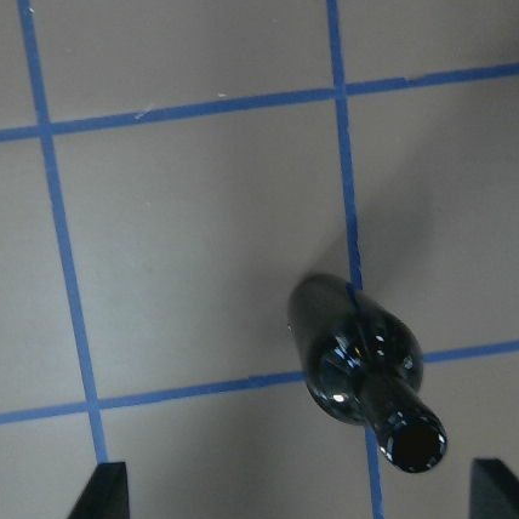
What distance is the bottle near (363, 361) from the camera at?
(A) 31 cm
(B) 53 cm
(A)
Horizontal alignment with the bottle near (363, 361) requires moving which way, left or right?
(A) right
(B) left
(A)
